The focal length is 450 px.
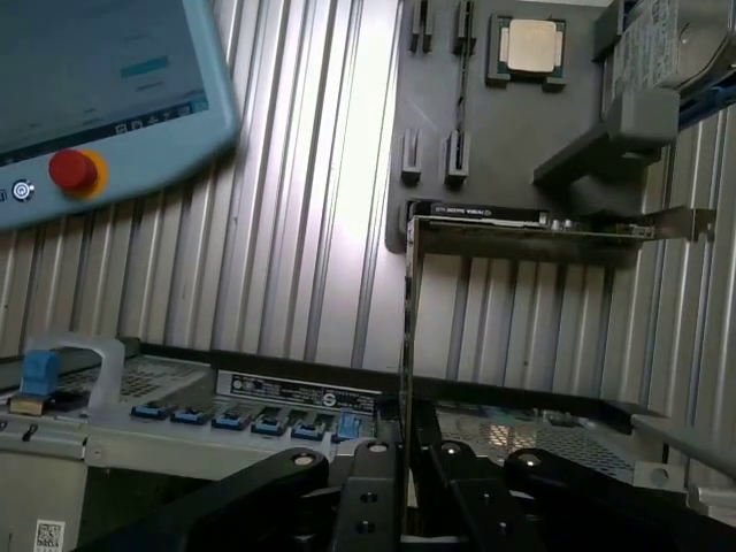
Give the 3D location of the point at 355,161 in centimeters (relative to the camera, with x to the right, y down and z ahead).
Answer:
(-0.9, -9.9, 37.6)

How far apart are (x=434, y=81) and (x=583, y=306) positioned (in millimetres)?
223

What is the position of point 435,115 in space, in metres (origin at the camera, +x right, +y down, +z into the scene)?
(0.056, -0.136, 0.369)

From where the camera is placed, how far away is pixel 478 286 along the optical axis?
372 mm

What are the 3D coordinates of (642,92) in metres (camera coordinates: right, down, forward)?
(0.142, -0.097, 0.231)

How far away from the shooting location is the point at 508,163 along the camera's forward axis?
1.206 feet

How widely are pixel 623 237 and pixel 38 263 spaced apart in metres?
0.447

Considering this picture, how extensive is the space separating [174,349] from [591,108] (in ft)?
1.288

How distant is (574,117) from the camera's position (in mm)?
369

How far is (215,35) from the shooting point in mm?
343

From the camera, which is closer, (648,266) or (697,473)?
(697,473)

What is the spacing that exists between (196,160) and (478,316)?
253 mm

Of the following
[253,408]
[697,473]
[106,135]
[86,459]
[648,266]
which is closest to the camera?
[86,459]

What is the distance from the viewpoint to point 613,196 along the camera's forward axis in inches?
14.44

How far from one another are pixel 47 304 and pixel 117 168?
13.1 centimetres

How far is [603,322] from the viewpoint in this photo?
369mm

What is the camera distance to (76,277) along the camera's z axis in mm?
369

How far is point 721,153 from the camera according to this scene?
37.5 centimetres

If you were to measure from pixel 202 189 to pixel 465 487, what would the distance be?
34.4 cm

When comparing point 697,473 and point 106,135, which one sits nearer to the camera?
point 697,473

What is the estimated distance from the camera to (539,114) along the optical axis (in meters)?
0.369

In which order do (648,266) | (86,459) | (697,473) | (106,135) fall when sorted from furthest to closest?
(648,266) → (106,135) → (697,473) → (86,459)

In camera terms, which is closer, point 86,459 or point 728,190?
point 86,459
